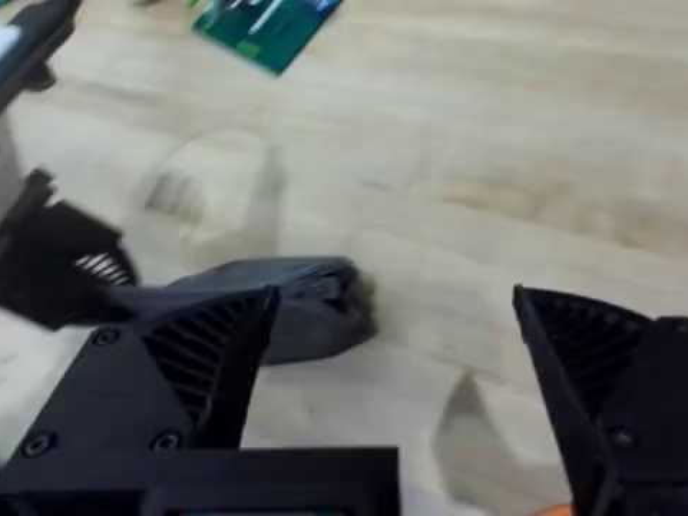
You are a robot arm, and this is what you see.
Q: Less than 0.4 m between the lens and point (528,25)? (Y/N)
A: N
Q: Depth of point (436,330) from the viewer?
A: Depth: 0.43 m.
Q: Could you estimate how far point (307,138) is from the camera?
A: It's about 0.55 m away.
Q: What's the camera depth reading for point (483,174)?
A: About 0.46 m.
